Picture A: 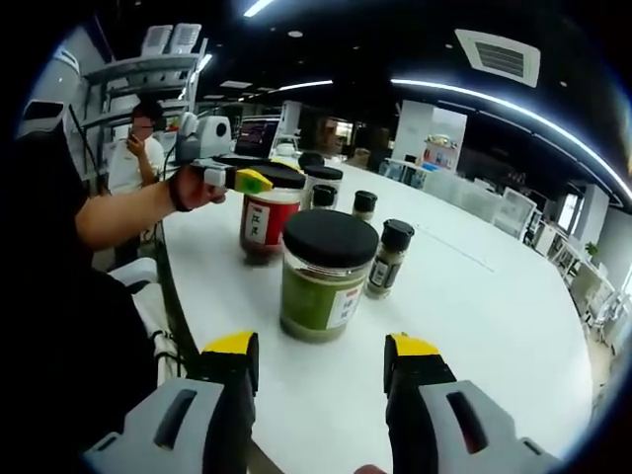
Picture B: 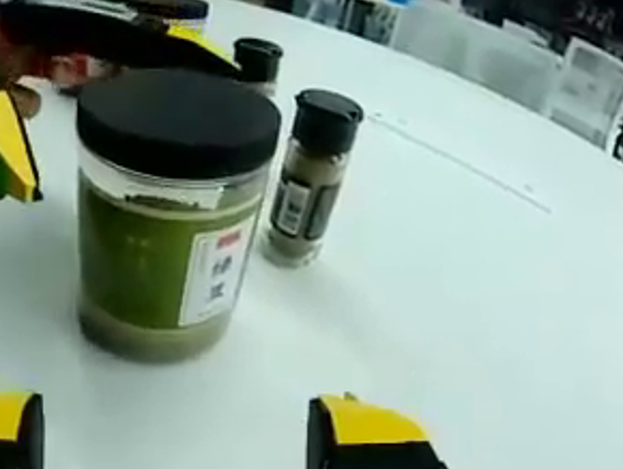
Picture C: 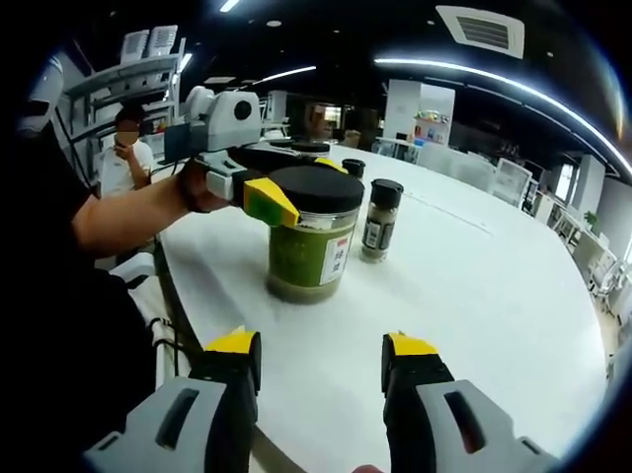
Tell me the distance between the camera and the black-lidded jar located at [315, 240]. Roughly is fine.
Approx. 16 centimetres
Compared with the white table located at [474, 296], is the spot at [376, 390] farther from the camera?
No
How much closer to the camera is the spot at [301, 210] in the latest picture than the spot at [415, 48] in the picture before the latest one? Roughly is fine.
98 centimetres
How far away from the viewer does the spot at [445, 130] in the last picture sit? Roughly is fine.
Approx. 299 centimetres
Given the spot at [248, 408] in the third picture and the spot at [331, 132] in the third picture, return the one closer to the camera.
The spot at [248, 408] in the third picture
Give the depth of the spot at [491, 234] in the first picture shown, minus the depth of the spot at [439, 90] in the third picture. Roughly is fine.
-211 centimetres
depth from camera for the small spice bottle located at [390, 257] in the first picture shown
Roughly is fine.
Approx. 24 centimetres
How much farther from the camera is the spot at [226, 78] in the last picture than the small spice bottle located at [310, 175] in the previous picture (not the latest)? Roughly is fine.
367 centimetres
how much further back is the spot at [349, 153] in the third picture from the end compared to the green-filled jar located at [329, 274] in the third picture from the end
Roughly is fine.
Approx. 511 centimetres
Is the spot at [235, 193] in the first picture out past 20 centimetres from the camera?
Yes
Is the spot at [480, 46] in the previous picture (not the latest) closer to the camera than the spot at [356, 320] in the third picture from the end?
No
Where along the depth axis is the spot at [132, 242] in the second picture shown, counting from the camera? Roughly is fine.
Approx. 16 centimetres
